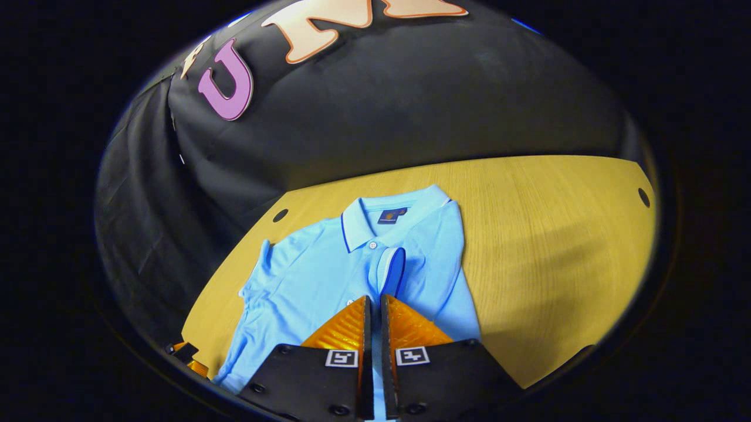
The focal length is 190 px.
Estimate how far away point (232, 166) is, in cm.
45.6
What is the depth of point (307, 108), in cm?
29.5
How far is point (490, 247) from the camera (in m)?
0.18
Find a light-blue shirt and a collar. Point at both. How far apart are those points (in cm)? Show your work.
Light-blue shirt: at (327, 265), depth: about 24.6 cm
Collar: at (429, 198), depth: about 26.4 cm
Difference in the image plane: about 18.0 cm
Depth difference = 26.4 - 24.6 = 1.8 cm
Total distance = sqrt(difference in the image plane^2 + depth difference^2) = sqrt(18.0^2 + 1.8^2) = 18.1 cm
